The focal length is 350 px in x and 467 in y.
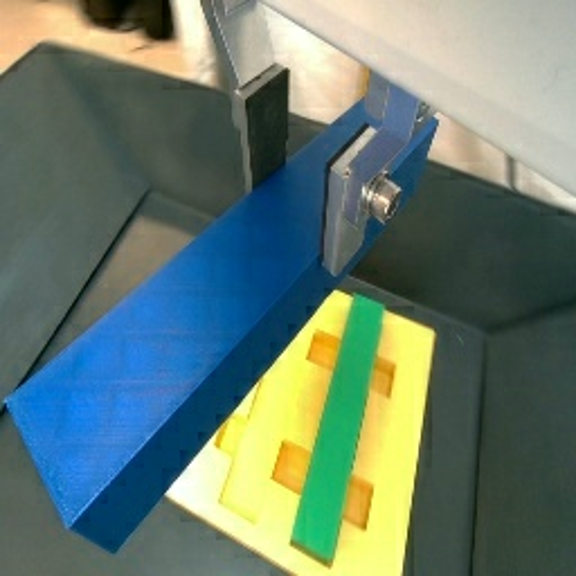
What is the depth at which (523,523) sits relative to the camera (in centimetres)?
33.1

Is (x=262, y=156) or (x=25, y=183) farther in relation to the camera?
(x=25, y=183)

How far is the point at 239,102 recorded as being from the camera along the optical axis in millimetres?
138

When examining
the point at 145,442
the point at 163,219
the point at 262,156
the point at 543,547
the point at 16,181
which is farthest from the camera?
the point at 163,219

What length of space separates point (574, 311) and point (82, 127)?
0.663 metres

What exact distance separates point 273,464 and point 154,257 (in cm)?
29.8

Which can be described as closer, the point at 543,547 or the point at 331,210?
the point at 331,210

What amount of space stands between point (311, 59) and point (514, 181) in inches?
10.55

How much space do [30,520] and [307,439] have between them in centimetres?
30.3

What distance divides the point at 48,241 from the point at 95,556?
30.5 centimetres

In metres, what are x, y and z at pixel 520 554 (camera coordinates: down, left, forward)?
(0.185, -0.221, 0.321)

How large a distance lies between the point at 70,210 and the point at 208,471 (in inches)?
13.71

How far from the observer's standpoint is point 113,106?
511 mm

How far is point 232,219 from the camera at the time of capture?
15.2 cm

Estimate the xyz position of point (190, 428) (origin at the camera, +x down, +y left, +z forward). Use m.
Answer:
(0.036, 0.031, 0.120)

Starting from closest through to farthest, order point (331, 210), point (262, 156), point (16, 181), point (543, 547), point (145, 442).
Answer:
point (145, 442), point (331, 210), point (262, 156), point (543, 547), point (16, 181)

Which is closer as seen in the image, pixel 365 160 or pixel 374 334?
pixel 365 160

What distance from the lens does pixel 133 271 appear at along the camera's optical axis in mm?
509

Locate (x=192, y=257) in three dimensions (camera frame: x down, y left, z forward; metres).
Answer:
(-0.009, 0.036, 0.140)

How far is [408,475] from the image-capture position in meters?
0.338

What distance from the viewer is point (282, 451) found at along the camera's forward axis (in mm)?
369

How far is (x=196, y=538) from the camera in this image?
0.364 metres

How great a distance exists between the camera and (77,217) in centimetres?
49.7
